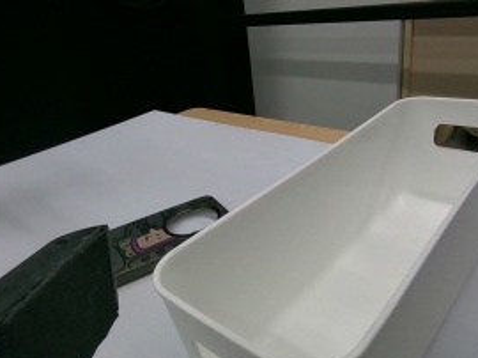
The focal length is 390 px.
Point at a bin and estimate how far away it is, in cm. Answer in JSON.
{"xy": [353, 266], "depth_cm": 29.1}
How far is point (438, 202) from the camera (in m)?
0.347
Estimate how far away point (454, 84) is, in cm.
136.7
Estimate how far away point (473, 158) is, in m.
0.320
